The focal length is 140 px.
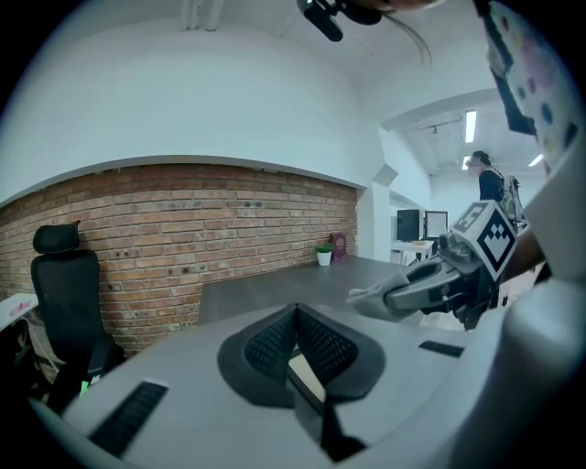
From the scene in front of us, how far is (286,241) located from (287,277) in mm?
262

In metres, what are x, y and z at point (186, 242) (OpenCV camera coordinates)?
(-0.584, 0.044, 0.648)

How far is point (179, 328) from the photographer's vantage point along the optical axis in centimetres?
60.3

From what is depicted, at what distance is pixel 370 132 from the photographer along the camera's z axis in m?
1.106

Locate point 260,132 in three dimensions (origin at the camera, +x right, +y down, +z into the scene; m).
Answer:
(-0.186, -0.585, 0.676)

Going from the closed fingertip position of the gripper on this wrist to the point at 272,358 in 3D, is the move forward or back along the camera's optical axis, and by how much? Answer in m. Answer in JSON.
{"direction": "back", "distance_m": 0.045}

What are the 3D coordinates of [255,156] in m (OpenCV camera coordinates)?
(-0.201, -0.424, 0.678)

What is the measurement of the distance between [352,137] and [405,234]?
154.2 cm

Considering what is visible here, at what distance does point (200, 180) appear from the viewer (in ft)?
2.196

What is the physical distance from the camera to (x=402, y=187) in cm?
175.9

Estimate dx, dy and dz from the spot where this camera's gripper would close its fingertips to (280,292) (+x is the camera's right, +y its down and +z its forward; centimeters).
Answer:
(-6.5, 21.8, 50.1)

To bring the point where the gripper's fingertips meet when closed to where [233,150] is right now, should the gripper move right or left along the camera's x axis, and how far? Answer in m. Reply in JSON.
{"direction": "left", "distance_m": 0.312}

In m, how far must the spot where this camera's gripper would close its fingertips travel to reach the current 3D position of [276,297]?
0.517

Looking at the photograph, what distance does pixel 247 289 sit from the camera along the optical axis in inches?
25.12

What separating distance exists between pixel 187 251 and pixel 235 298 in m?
0.391

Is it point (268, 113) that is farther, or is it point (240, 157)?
point (268, 113)

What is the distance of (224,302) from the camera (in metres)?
0.511

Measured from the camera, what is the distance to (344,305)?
47.7cm

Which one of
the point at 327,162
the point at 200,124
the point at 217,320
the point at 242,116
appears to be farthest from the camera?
the point at 327,162

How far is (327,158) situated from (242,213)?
0.720 meters

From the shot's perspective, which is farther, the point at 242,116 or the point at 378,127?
the point at 378,127

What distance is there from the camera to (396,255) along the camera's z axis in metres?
1.705

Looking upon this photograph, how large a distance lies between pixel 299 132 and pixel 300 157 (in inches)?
7.37

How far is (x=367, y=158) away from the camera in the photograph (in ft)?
3.859

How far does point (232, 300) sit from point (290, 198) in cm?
74.2

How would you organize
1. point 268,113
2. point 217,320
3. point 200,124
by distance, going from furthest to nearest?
point 268,113 > point 200,124 > point 217,320
